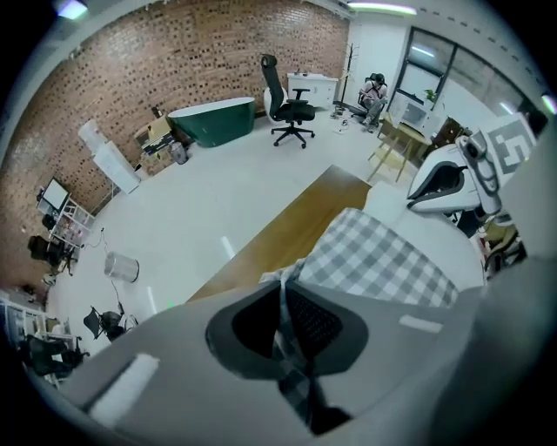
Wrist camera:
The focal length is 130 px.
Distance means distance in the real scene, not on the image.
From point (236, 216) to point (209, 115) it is 5.2 feet.
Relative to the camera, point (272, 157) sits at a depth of 5.6 feet.
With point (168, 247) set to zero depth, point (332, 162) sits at 2.1 feet.
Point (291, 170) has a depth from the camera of 5.2 feet.
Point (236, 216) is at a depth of 4.1 feet.
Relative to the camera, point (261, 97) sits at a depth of 7.3 feet.
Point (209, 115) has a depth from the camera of 4.7 feet.
